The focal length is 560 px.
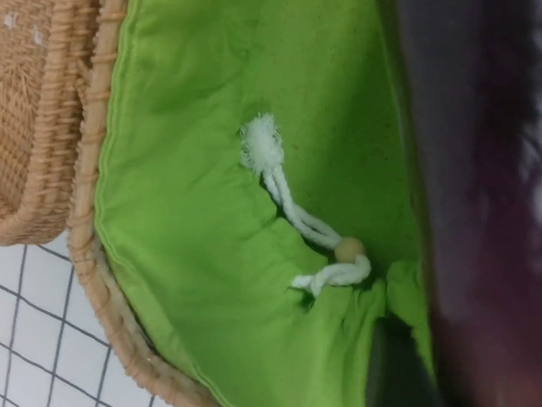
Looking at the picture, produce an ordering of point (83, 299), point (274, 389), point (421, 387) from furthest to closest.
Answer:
point (83, 299) > point (274, 389) > point (421, 387)

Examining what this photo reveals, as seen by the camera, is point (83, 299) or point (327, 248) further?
point (83, 299)

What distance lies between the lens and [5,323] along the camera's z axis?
42.3 centimetres

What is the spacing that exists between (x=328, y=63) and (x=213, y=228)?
0.09 metres

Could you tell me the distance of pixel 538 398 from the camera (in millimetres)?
88

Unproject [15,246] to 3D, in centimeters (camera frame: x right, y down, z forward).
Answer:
(-18.2, 3.1, 40.1)

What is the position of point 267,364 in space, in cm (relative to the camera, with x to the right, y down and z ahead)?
(-0.1, 5.7, 19.7)

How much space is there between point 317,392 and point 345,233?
80 millimetres

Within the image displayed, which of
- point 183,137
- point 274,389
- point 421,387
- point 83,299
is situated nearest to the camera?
point 421,387

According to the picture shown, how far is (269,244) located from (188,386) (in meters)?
0.07

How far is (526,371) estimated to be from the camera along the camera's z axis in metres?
0.09

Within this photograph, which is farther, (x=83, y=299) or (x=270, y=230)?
(x=83, y=299)

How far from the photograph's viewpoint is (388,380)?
94 mm

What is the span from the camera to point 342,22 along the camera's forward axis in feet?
0.77

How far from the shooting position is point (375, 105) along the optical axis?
235 mm

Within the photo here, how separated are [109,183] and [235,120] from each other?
0.245 feet

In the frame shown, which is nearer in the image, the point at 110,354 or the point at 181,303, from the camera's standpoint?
the point at 181,303

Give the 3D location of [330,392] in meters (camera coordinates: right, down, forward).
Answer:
(0.020, 0.065, 0.193)

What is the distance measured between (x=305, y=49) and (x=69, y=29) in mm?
96

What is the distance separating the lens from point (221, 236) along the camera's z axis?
0.23 m

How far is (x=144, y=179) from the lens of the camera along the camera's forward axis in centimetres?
21.6

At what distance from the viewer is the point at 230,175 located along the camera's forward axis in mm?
250
